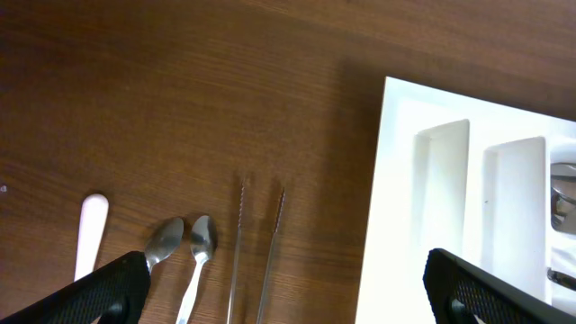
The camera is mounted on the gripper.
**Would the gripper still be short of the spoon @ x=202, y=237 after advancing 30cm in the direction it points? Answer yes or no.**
no

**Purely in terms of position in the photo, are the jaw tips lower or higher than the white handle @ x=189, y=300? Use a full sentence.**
The jaw tips are higher in the photo.

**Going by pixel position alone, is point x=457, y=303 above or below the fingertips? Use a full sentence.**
Point x=457, y=303 appears below the fingertips in the camera image.

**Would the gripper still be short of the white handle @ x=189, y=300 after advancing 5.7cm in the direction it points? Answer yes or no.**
yes

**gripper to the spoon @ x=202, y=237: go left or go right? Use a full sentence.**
With the gripper as reference, the spoon @ x=202, y=237 sits to the left.

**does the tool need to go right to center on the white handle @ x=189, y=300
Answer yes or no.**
no

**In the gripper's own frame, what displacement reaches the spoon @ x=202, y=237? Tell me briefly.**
Move 8.1cm left, 11.3cm down and 14.6cm forward.

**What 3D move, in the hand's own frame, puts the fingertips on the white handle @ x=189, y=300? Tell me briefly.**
Shift 9.1cm left, 15.9cm down and 11.3cm forward.

